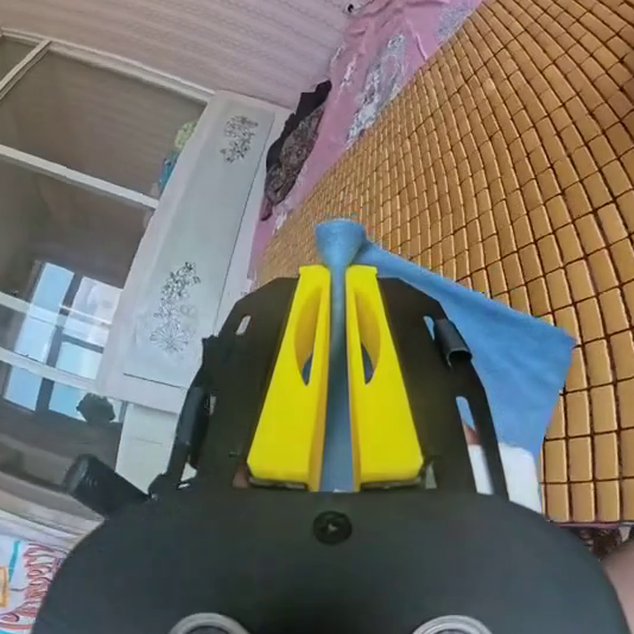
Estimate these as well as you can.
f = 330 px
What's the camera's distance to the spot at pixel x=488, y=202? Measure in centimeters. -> ~40.3 cm
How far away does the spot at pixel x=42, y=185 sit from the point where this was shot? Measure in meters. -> ~1.435 m
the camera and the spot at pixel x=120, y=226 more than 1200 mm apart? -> Yes
